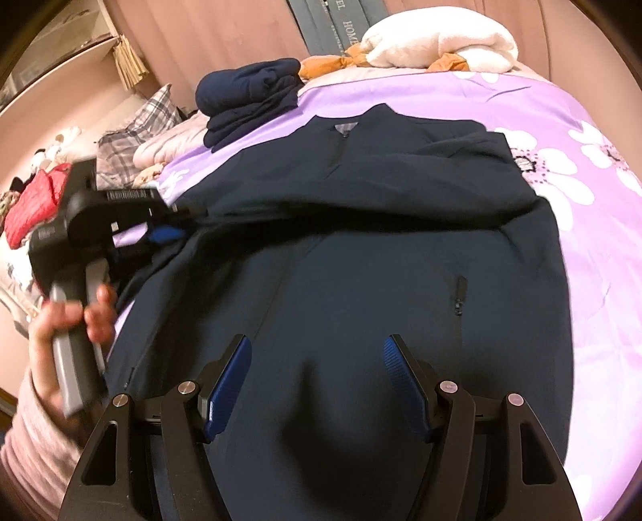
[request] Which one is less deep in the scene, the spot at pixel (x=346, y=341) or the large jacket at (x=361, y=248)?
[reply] spot at pixel (x=346, y=341)
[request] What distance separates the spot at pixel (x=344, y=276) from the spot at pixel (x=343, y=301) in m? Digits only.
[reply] 0.026
